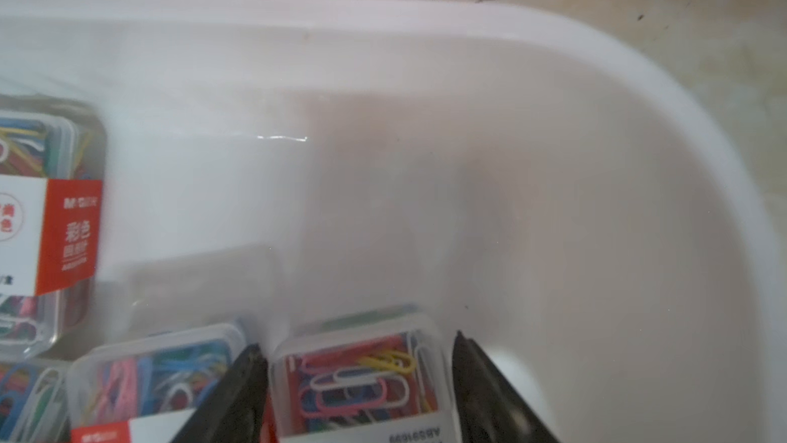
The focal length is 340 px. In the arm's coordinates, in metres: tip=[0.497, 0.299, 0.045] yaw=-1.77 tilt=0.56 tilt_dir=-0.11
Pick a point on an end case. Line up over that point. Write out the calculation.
End case: at (358, 387)
Spot straight below the gripper: (364, 356)
Offset right in the image ≈ -0.001 m
Offset up in the image ≈ -0.008 m
Image right, in the arm's axes = (cos(yaw), sin(yaw)) = (cos(-1.77), sin(-1.77)) = (-0.198, -0.980)
Image up, in the arm's axes = (-sin(yaw), cos(yaw)) = (0.980, -0.198)
Move = offset right * image right + offset up * image up = -0.001 * (-0.198, -0.980) + (-0.008) * (0.980, -0.198) = (-0.008, 0.003) m
Target = tip + move = (0.497, 0.299) + (-0.008, 0.003) = (0.489, 0.302) m
Distance to move = sqrt((-0.008)^2 + 0.003^2) = 0.009 m
Lined up before moving (within 0.02 m)? 0.009 < 0.02, so yes
